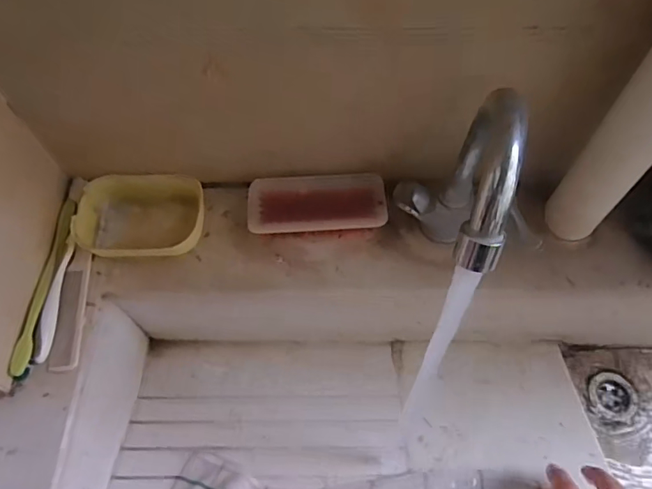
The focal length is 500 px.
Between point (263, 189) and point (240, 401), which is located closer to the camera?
point (263, 189)

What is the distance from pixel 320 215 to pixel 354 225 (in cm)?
3.4

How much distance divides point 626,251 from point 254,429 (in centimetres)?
41.6

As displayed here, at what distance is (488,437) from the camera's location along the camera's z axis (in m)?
0.525

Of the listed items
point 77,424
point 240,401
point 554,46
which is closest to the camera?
point 554,46

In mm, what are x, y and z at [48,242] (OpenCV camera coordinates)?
(-259, -2, 461)

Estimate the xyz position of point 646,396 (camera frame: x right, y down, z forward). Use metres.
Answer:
(0.398, 0.188, 0.615)

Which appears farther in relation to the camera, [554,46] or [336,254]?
[336,254]

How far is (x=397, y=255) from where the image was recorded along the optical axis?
1.565ft

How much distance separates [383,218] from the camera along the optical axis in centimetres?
47.2

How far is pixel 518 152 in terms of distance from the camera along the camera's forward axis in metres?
0.241

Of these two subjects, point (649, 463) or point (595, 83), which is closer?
point (595, 83)

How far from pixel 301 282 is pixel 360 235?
0.243 ft

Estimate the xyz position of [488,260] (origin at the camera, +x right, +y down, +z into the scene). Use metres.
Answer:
(0.085, 0.008, 0.258)

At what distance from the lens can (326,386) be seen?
568 mm

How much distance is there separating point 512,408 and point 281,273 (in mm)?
306

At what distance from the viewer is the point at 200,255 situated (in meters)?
0.476

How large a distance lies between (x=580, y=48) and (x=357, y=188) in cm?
21.6

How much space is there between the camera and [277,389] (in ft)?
1.873

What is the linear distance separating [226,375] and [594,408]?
45.2cm

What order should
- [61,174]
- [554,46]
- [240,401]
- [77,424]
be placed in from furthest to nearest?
[240,401], [61,174], [77,424], [554,46]

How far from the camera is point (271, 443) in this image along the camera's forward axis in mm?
522

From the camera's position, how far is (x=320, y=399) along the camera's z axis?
1.830 ft
